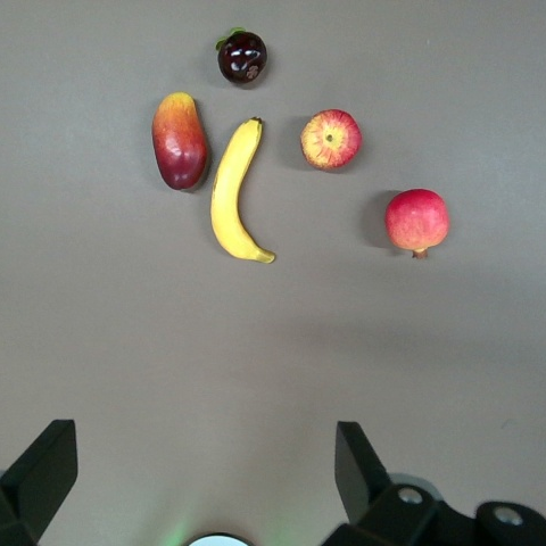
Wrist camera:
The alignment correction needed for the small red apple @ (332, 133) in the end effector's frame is 12.8 cm right and 20.2 cm up.
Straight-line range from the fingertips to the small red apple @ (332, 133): 44.7 cm.
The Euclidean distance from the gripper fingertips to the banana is 44.0 cm.
